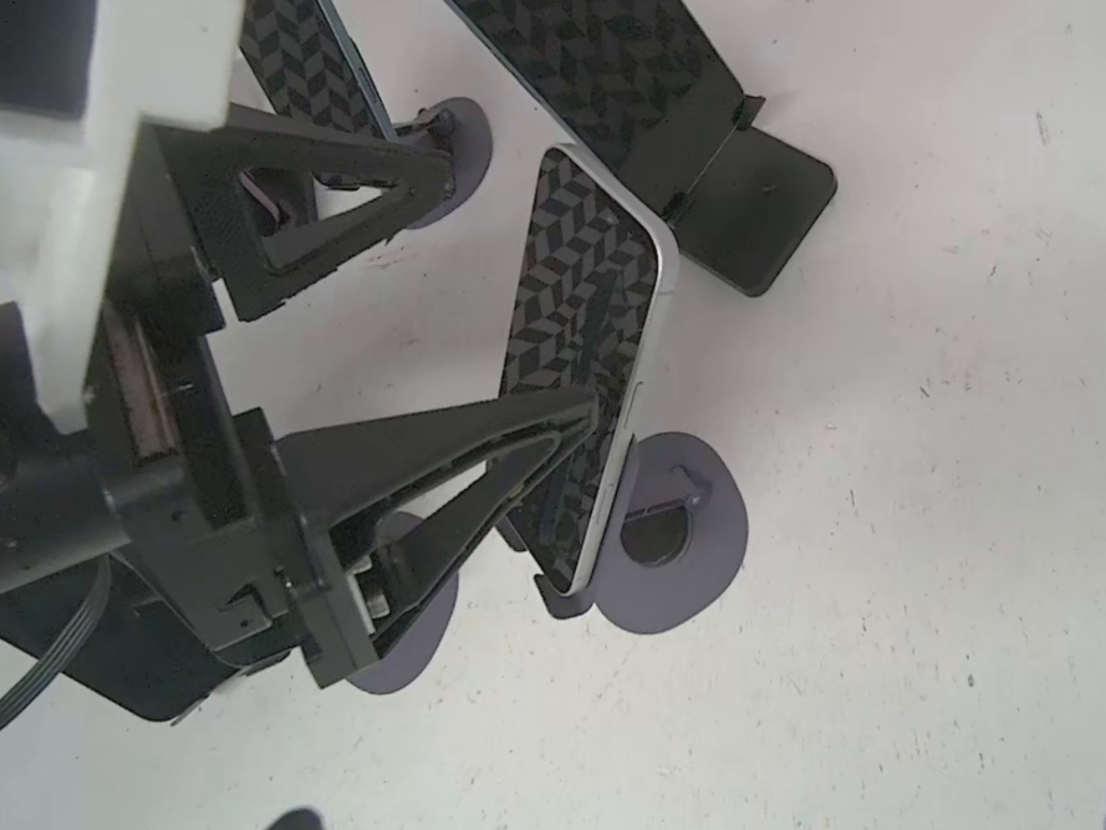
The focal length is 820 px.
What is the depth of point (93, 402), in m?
0.16
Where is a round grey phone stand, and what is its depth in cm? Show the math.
Location: (681, 524)
Edge pixels: (606, 618), (722, 460)
Size in the image = √((722 - 606)² + (618 - 460)²) = 196 px
Real size ≈ 8.4 cm
Depth = focal length × real size / size in the image = 820 × 8.4 / 196 = 35.1 cm
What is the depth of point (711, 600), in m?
0.35
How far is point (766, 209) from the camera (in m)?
0.39
